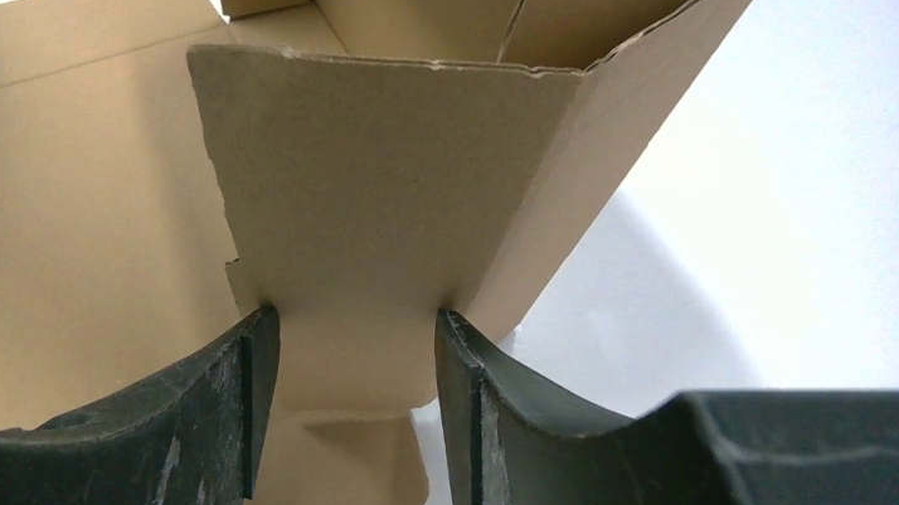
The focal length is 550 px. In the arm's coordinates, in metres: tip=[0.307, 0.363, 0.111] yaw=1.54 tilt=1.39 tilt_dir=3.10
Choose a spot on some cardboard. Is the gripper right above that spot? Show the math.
Cardboard: pixel (372, 163)
Spot straight below the gripper: (355, 324)
Gap right in the image ~ 0.002 m
Gap up in the image ~ 0.007 m
Image right, in the arm's axes = (cos(yaw), sin(yaw)) = (cos(1.54), sin(1.54)) = (0.031, 1.000)
Image up, in the arm's axes = (-sin(yaw), cos(yaw)) = (-1.000, 0.031)
Move = gap right * image right + gap up * image up = 0.002 * (0.031, 1.000) + 0.007 * (-1.000, 0.031) = (-0.007, 0.002) m
Target = tip + move = (0.307, 0.363) + (-0.007, 0.002) = (0.300, 0.365) m
Distance to move = sqrt((-0.007)**2 + 0.002**2) = 0.007 m
Lined up (within 0.02 m)? 0.007 < 0.02, so yes
